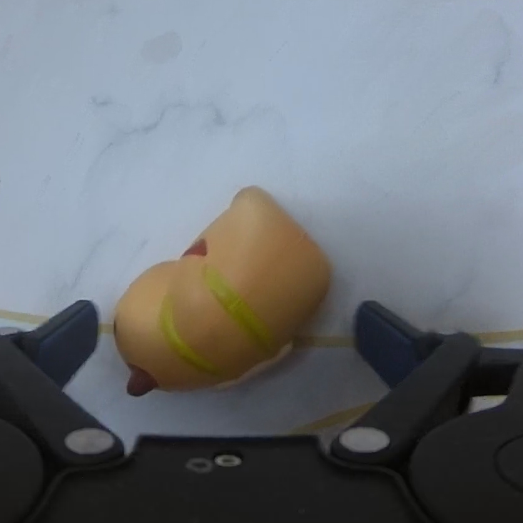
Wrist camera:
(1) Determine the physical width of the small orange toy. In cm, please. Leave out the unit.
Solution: 4.1
